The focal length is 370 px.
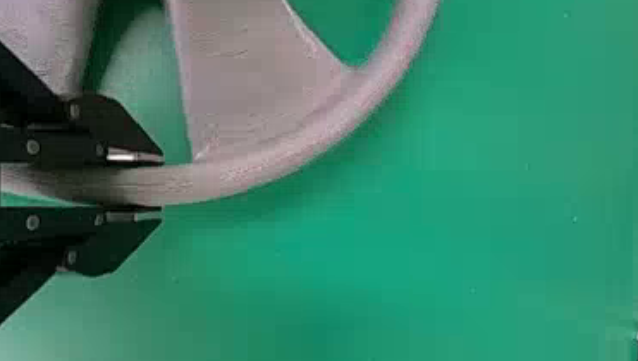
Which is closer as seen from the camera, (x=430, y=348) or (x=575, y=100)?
(x=430, y=348)

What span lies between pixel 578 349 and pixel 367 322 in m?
0.194

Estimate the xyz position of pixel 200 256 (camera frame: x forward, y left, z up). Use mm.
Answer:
(206, 66, -43)

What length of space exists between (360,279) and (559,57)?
234 millimetres

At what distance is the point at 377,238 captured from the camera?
0.241m

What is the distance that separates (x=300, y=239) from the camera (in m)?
0.224

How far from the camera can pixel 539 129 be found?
28.5cm

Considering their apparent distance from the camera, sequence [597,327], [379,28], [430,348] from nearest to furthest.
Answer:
1. [379,28]
2. [430,348]
3. [597,327]

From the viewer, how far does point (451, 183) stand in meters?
0.259

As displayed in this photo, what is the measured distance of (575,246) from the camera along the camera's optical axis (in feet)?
0.977

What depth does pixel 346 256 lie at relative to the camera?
0.768ft

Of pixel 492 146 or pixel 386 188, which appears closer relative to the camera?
pixel 386 188

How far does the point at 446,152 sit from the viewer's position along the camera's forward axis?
0.258 m

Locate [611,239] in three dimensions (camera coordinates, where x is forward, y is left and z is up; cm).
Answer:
(31.1, -24.4, -5.0)

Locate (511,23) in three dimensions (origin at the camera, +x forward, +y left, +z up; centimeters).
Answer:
(27.7, -14.2, 11.6)

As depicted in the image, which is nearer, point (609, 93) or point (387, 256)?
point (387, 256)

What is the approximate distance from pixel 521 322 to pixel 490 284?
0.143ft

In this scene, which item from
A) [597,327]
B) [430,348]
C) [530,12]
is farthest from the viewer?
[597,327]

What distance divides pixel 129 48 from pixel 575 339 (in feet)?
1.240

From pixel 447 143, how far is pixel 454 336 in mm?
136

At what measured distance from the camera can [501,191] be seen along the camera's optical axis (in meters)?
0.273

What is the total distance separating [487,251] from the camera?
27.0cm

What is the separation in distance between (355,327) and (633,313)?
10.34 inches
